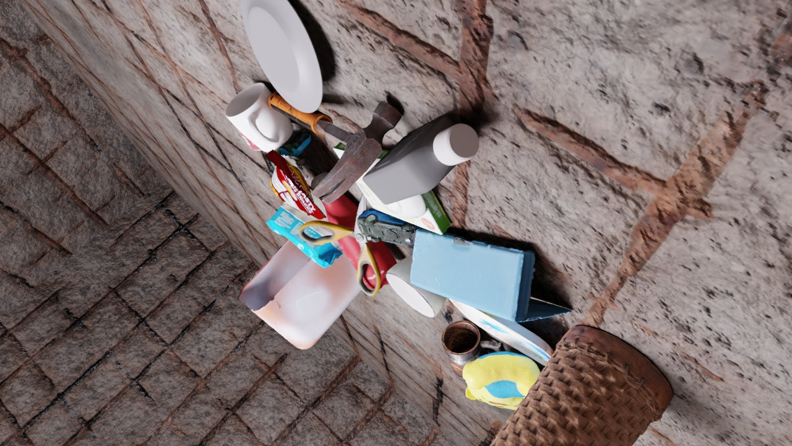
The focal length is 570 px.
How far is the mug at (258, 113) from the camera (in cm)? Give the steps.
Opposite edges: (239, 92), (281, 146)
True size across the view ≈ 11.2 cm
Apparent size = √((281 - 239)² + (146 - 92)²) = 68 px
Depth = focal length × true size / apparent size = 570 × 11.2 / 68 = 93.9 cm
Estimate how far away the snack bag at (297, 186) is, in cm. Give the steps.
Opposite edges: (274, 150), (316, 219)
True size across the view ≈ 14.2 cm
Apparent size = √((316 - 274)² + (219 - 150)²) = 81 px
Depth = focal length × true size / apparent size = 570 × 14.2 / 81 = 99.9 cm
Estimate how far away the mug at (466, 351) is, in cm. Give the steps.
Opposite edges: (456, 373), (500, 342)
True size across the view ≈ 10.5 cm
Apparent size = √((500 - 456)² + (373 - 342)²) = 54 px
Depth = focal length × true size / apparent size = 570 × 10.5 / 54 = 110.8 cm
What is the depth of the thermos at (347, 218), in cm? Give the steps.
Opposite edges: (313, 178), (388, 283)
True size across the view ≈ 23.8 cm
Apparent size = √((388 - 313)² + (283 - 178)²) = 129 px
Depth = focal length × true size / apparent size = 570 × 23.8 / 129 = 105.2 cm
